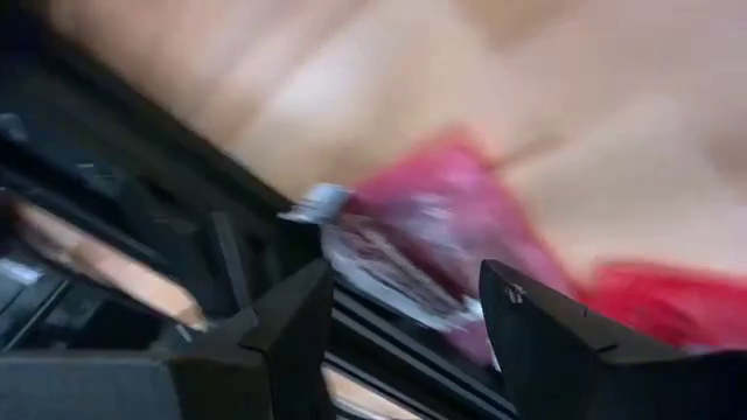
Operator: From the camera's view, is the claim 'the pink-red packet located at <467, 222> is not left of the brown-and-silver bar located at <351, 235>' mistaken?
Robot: no
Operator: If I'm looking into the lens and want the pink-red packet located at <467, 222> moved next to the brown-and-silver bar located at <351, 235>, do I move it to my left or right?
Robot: right
